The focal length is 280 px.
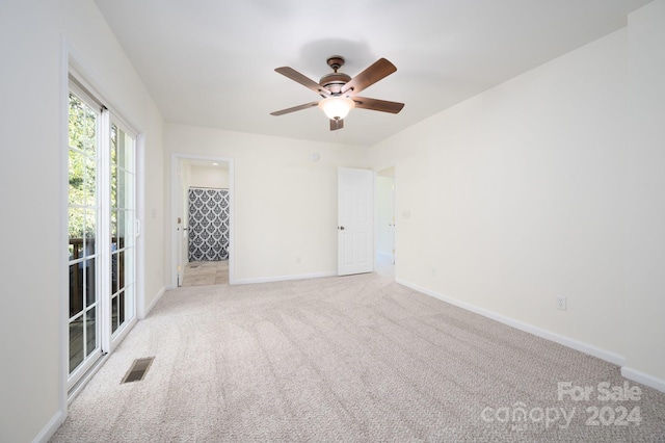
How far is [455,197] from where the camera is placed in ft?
11.6

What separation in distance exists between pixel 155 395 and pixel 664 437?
109 inches

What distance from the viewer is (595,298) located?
225cm

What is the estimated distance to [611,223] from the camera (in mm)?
2162

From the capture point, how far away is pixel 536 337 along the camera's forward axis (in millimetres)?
2584

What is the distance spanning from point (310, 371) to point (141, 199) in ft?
8.13

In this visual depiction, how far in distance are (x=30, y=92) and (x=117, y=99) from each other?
1.17 m

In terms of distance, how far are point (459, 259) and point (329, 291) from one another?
1.85 meters

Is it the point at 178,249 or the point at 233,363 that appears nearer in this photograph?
the point at 233,363

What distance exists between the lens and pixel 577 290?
236 centimetres

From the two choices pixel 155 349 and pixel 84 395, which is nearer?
pixel 84 395

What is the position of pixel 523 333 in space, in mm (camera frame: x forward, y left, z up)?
(2680, -1835, -1075)

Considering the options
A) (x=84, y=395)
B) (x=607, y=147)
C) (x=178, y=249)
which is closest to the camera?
(x=84, y=395)

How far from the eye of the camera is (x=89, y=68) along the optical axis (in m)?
1.77

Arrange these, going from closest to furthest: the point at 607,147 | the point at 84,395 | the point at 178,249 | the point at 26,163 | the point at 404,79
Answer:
1. the point at 26,163
2. the point at 84,395
3. the point at 607,147
4. the point at 404,79
5. the point at 178,249

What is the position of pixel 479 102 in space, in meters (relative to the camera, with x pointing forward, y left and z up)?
(3.21, -1.69, 1.37)

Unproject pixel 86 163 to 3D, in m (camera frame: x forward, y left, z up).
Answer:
(1.95, 1.72, 0.40)

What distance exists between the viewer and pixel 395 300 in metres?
3.73

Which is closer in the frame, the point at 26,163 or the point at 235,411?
the point at 26,163

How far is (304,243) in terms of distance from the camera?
5.06 m

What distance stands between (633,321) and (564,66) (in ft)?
6.94

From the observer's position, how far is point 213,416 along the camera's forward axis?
5.02 ft

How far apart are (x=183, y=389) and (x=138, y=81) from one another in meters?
2.90
